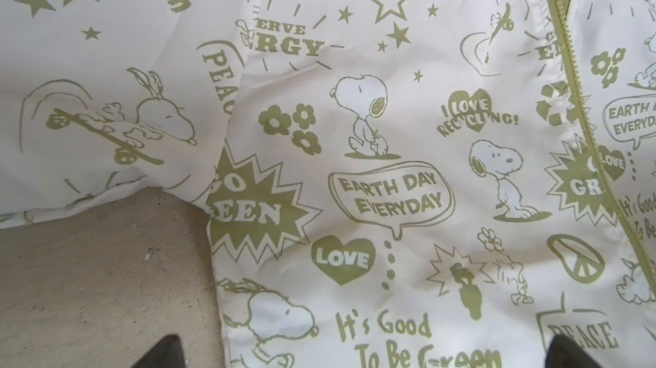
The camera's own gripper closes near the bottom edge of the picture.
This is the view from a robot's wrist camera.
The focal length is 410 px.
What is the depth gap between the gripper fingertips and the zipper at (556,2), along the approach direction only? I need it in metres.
It's 0.222 metres.
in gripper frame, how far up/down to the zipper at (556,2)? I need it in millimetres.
Move 36 millimetres up.
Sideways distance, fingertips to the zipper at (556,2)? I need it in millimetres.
130 millimetres to the right, more or less.
